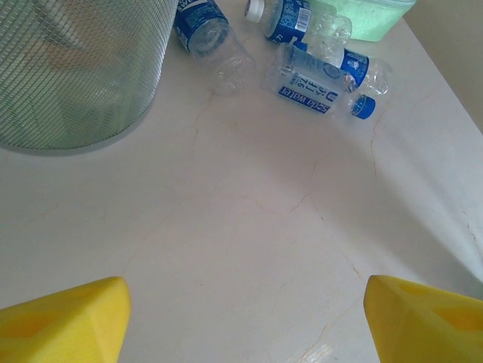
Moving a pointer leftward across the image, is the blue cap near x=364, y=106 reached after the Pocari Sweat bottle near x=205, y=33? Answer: no
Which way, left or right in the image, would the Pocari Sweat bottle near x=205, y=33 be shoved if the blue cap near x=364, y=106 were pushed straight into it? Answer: left
